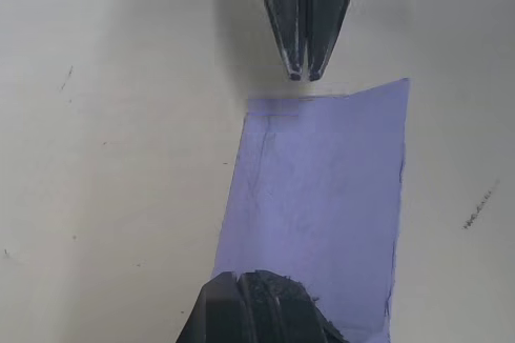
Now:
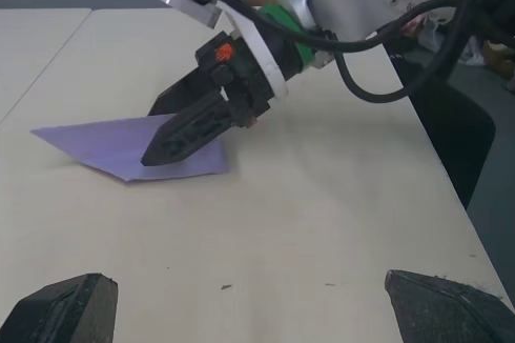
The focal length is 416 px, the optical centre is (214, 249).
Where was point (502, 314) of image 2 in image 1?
on the gripper
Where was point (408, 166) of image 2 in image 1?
out of view
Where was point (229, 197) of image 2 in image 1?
out of view
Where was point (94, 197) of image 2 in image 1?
out of view
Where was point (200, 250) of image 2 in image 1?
out of view
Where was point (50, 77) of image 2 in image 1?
out of view
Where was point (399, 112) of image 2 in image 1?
out of view
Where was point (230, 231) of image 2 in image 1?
out of view
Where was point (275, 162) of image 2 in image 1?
out of view
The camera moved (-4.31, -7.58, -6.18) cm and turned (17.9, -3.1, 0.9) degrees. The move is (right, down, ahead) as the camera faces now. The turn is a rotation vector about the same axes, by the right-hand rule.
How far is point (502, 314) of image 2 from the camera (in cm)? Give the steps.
In image 1: it moves with the camera, so can't triangulate
Depth by eye ≈ 6.9 cm
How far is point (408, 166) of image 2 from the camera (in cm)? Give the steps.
In image 1: out of view, so can't triangulate
Depth by eye ≈ 32.2 cm
